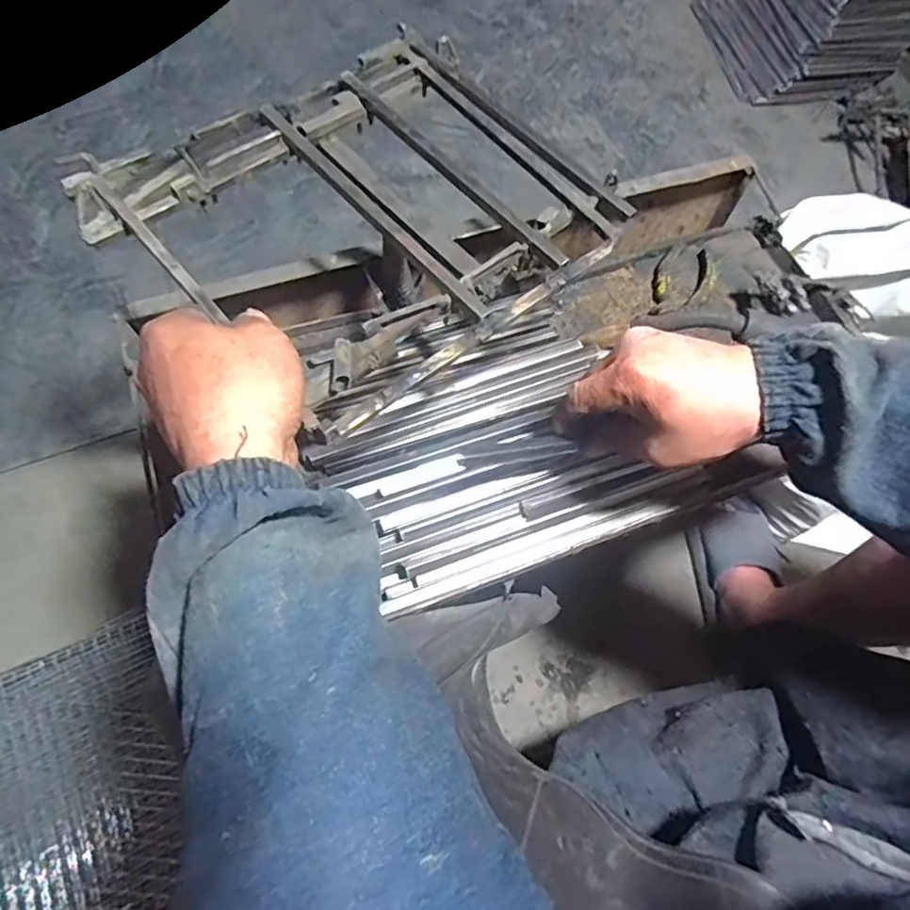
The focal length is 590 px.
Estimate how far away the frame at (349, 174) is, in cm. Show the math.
Edge pixels: (61, 161), (634, 212)
Real span ≈ 40.7 cm
Span in pixels = sqrt((634 - 61)^2 + (212 - 161)^2) = 575 px
Depth = focal length * real span / span in pixels = 590 * 40.7 / 575 = 41.8 cm
